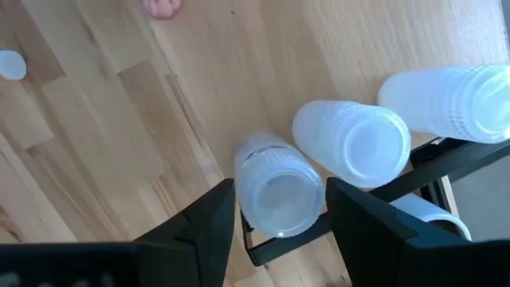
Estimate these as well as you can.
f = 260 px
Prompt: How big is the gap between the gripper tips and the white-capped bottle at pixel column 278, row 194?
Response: 8 millimetres.

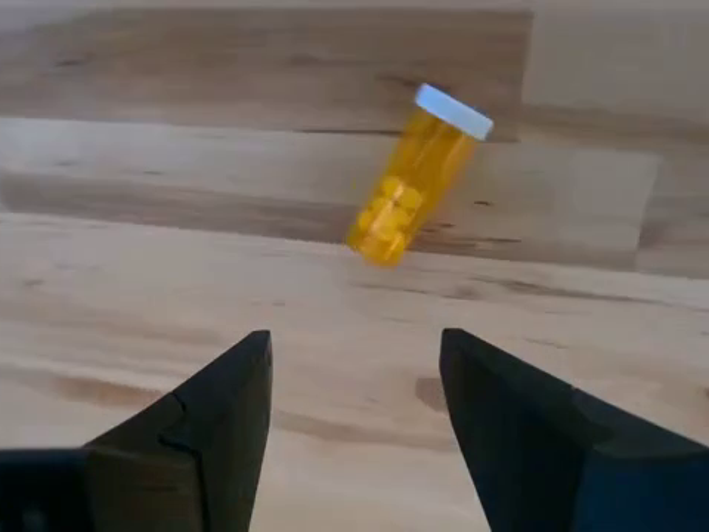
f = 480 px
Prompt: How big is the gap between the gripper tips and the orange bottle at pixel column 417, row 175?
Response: 89 millimetres.

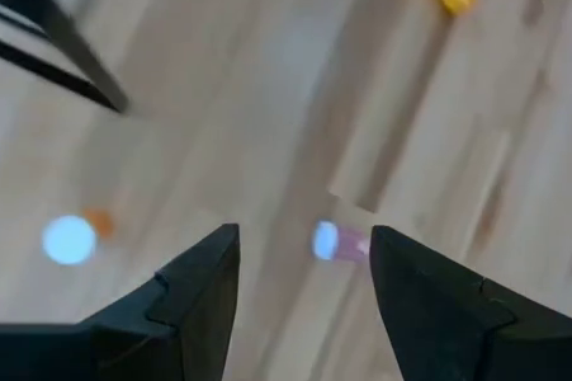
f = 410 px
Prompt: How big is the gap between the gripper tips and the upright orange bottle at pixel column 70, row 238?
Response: 168 millimetres.

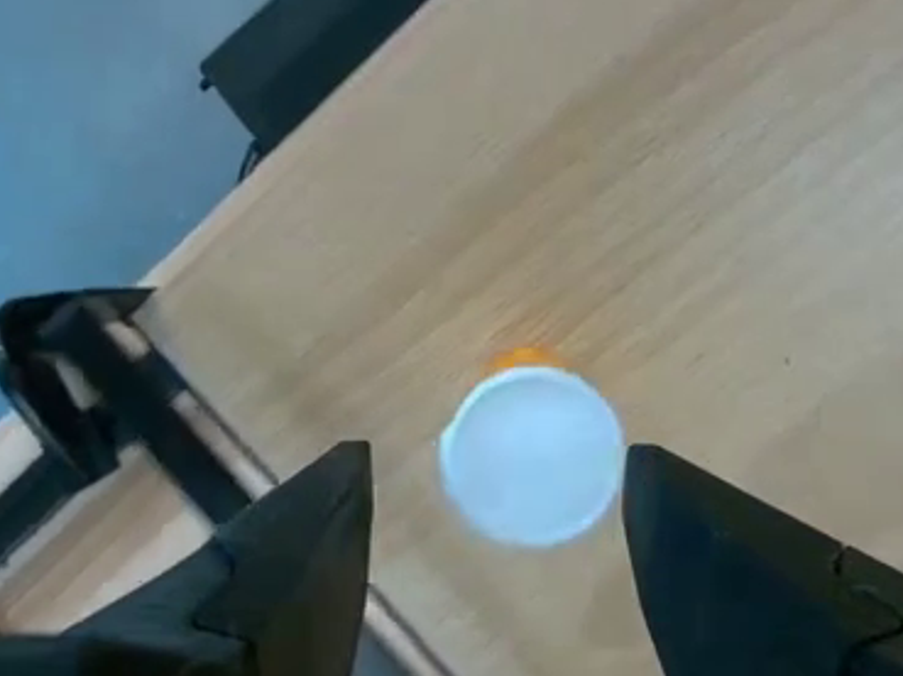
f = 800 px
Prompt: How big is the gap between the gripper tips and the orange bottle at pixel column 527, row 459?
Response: 8 millimetres.

